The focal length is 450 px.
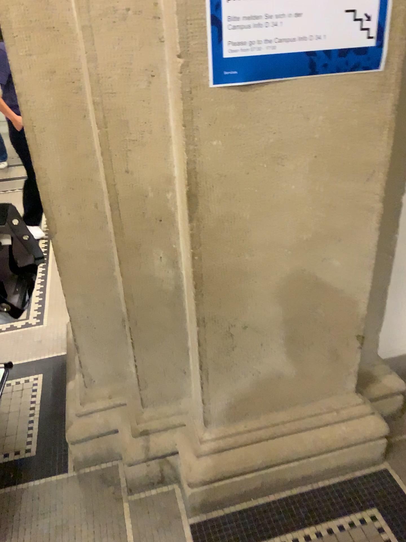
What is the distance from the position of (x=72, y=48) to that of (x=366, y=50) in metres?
0.71

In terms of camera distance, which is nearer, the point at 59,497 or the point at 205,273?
the point at 205,273

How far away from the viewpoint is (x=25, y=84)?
3.75 ft

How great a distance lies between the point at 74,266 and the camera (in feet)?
4.54

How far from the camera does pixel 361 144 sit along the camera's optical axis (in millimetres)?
1128

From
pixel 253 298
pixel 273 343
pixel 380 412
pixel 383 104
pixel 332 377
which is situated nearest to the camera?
pixel 383 104

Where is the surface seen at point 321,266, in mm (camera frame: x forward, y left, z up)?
(1273, -333, 8)

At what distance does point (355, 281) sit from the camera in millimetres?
1326

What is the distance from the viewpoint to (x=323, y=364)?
1.46 meters

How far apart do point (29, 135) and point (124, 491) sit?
1204 mm

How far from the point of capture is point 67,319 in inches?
79.8

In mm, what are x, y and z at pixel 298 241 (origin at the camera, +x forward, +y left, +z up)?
(1214, -254, 76)

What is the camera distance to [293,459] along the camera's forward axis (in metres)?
1.51

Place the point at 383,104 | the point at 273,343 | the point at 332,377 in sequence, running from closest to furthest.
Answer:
the point at 383,104
the point at 273,343
the point at 332,377

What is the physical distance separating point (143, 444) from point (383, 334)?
1036 millimetres

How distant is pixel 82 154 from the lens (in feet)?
4.12

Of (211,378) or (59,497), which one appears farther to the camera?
(59,497)

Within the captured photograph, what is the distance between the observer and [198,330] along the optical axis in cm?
126

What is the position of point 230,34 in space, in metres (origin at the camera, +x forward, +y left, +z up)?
(0.93, -0.05, 0.48)

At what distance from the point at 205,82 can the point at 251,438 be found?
109 cm

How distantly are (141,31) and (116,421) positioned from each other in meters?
1.25

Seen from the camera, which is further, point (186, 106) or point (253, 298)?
point (253, 298)

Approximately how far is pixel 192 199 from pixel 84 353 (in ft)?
2.46
